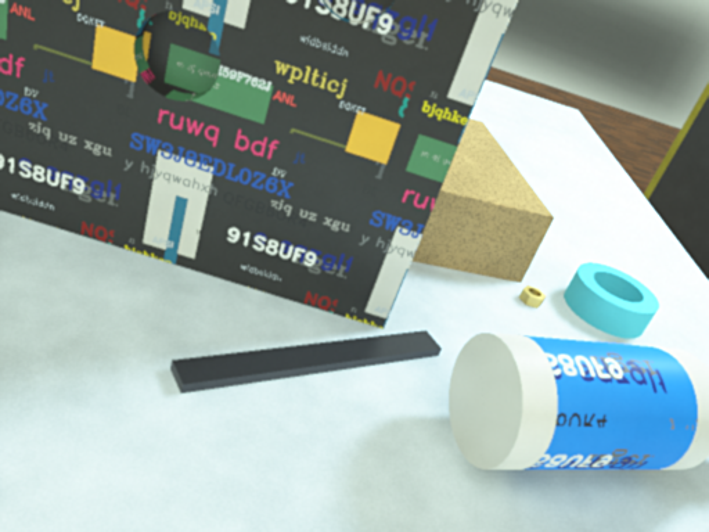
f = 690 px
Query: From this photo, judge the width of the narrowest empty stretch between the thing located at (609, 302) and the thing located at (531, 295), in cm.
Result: 2 cm
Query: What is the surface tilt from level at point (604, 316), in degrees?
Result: 90 deg
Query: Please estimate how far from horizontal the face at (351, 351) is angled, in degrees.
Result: 0 deg
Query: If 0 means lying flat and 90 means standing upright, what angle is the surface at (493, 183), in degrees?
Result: 0 deg
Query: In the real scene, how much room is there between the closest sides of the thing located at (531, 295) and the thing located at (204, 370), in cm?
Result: 9 cm
